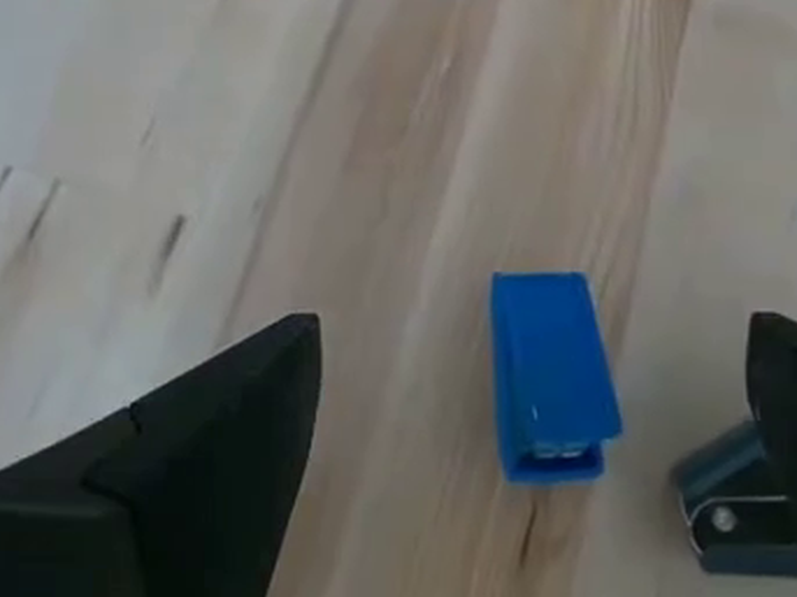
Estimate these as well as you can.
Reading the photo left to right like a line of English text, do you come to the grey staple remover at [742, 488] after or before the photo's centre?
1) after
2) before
1
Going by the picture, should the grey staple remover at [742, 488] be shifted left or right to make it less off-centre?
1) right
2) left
2
